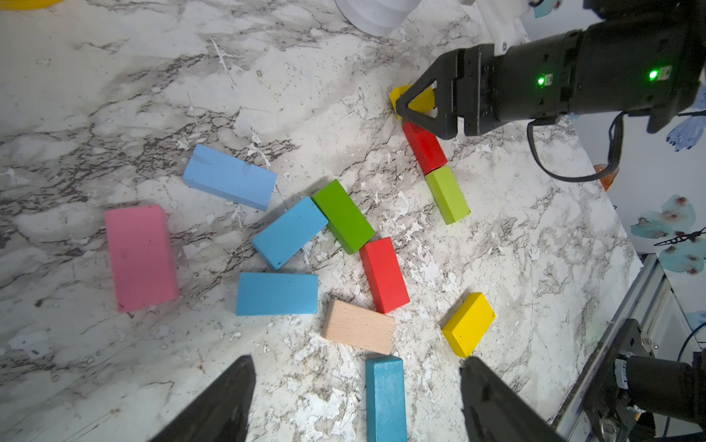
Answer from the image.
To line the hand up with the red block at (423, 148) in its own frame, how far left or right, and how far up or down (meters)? Right 0.077 m / up 0.034 m
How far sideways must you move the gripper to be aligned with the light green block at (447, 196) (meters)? Right 0.103 m
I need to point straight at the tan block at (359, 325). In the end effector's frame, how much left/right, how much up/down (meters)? Right 0.003 m / down 0.074 m
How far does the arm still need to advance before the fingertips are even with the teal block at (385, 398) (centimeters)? 5.8 cm
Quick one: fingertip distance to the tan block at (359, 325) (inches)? 4.5 in
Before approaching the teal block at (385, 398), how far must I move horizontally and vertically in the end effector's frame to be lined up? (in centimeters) Right 2.3 cm / down 12.0 cm
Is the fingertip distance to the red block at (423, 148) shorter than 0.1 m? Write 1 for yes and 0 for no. 0
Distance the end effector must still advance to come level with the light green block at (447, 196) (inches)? 7.9 in
